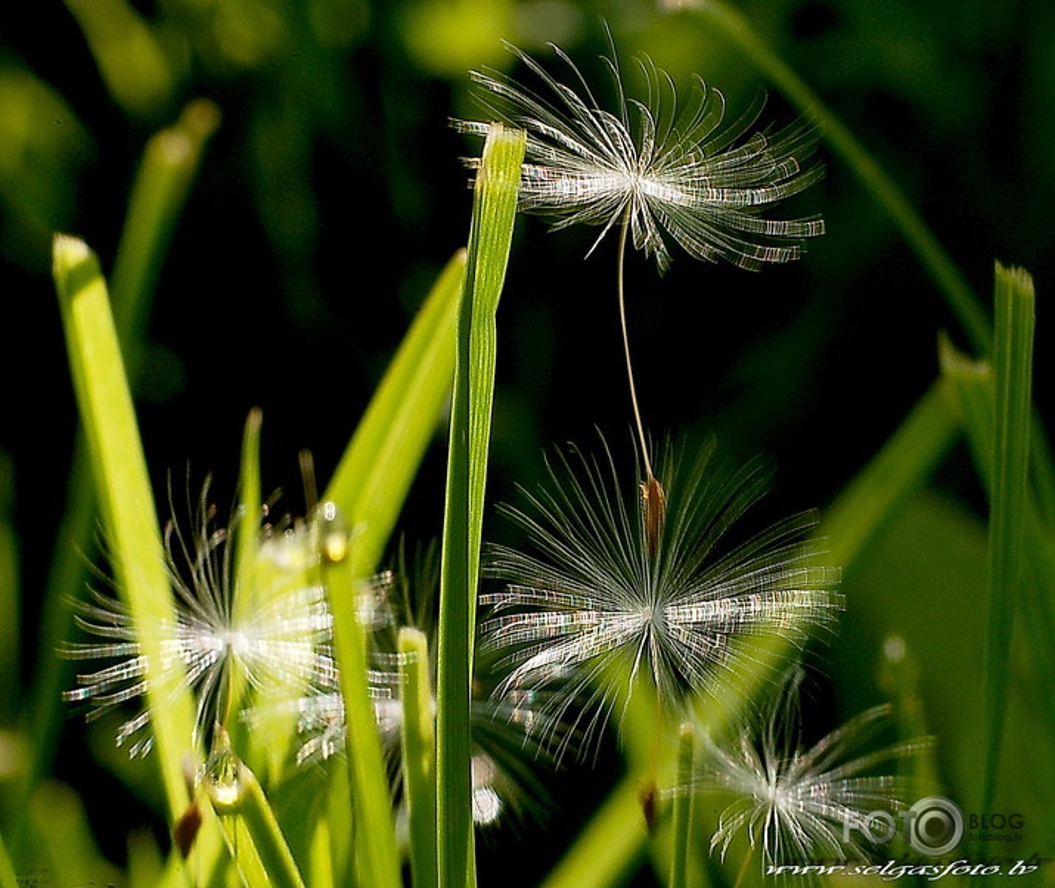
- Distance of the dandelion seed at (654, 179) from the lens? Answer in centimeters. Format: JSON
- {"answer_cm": 6.7}
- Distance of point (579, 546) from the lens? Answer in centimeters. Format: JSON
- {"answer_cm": 6.6}
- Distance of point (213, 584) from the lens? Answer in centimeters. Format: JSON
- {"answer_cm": 7.2}
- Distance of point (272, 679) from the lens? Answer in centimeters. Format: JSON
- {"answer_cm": 6.8}
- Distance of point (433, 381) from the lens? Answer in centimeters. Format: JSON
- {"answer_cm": 7.4}
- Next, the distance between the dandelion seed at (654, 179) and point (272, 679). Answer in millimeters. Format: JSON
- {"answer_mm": 22}
